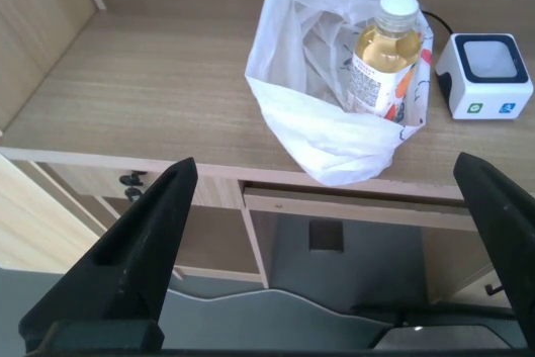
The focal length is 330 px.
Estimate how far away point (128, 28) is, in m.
0.583
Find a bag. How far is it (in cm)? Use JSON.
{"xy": [341, 144], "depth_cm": 37.9}
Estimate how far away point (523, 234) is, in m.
0.090
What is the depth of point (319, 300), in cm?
102.7
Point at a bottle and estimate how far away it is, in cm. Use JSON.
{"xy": [388, 43], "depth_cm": 33.1}
